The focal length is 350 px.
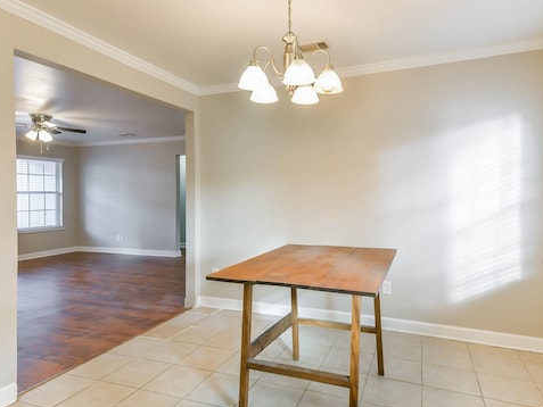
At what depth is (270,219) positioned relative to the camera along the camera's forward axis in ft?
12.2

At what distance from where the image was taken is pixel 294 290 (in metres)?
2.53

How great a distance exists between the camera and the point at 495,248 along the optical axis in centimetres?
286

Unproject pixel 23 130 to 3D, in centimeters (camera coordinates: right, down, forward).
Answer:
(-454, -135, 655)

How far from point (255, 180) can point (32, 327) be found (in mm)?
2650

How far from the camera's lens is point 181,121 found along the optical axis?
5663mm

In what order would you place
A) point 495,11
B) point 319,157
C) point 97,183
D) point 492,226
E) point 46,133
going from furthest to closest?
point 97,183 > point 46,133 > point 319,157 > point 492,226 > point 495,11

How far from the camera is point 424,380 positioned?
2390mm

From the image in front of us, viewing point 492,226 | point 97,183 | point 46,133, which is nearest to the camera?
point 492,226

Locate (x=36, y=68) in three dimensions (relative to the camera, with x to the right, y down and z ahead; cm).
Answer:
(-221, -127, 335)

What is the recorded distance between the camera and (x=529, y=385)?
2288 mm

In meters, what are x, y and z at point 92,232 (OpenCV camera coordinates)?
(-4.06, 0.65, 8.12)

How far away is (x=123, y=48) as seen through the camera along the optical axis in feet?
9.61

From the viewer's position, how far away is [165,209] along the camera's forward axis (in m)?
7.47

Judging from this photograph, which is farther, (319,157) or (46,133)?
(46,133)

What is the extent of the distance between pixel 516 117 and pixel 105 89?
4.09 metres

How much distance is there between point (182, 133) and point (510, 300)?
6042 mm

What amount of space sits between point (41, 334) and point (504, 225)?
425 centimetres

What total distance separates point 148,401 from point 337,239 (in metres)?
2.04

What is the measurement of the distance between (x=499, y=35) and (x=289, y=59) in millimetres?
1907

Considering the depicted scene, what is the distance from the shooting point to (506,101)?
2799 mm

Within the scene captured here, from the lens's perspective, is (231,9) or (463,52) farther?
(463,52)
